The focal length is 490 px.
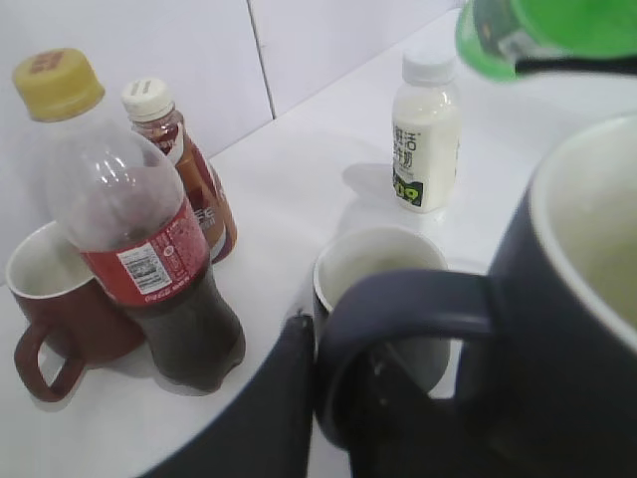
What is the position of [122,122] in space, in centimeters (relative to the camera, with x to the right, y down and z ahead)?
(-18.2, -9.2, 45.8)

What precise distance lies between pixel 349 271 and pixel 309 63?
341 millimetres

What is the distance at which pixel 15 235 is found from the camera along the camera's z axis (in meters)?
0.436

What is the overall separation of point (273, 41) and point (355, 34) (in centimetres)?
13.2

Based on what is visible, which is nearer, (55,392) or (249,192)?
(55,392)

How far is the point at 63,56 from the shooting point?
202 millimetres

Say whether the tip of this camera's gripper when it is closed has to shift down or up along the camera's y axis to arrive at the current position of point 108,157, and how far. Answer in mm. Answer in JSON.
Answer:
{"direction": "up", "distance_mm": 64}

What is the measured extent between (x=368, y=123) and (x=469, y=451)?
510 millimetres

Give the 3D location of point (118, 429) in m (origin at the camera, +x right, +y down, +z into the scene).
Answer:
(-0.134, 0.139, 0.332)

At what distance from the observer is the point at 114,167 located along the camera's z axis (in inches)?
8.84

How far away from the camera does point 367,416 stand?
0.079 meters

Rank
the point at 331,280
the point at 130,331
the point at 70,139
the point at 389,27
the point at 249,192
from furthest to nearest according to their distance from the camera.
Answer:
the point at 389,27, the point at 249,192, the point at 130,331, the point at 331,280, the point at 70,139

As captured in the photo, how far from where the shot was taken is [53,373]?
36.6cm

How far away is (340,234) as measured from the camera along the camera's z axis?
0.439 metres

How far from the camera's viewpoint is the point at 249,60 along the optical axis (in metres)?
0.527

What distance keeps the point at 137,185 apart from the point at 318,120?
363 mm

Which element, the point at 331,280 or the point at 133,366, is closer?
the point at 331,280

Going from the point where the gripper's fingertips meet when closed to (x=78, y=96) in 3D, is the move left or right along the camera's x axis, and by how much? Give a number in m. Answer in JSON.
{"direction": "left", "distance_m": 0.100}

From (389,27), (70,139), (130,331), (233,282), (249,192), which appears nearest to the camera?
(70,139)

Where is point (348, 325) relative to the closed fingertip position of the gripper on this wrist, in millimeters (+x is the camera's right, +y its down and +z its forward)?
(3, -17, -33)

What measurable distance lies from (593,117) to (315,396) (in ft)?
1.735

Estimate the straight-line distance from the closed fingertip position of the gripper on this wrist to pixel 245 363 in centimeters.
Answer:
25.4

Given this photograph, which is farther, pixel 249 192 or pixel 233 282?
pixel 249 192

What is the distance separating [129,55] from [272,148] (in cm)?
17.1

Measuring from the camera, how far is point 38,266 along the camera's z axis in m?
0.352

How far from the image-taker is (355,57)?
638mm

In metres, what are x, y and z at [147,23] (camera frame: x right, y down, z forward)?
(-0.150, -0.174, 0.433)
